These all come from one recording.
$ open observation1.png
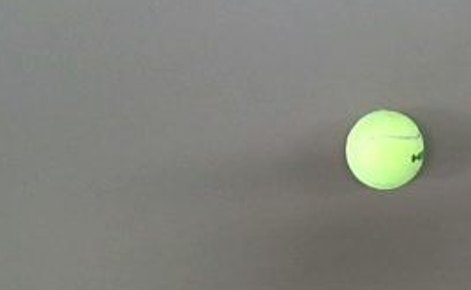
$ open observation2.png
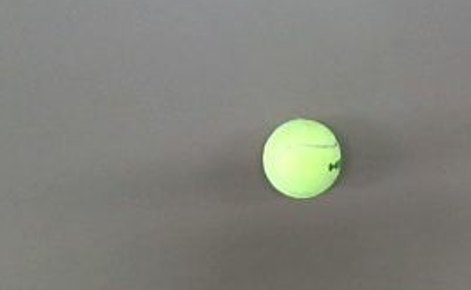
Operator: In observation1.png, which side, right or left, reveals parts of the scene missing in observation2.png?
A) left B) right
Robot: A)
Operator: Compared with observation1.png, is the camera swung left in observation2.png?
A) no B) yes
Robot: A)
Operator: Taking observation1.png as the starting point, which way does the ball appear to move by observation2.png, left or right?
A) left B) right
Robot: A)
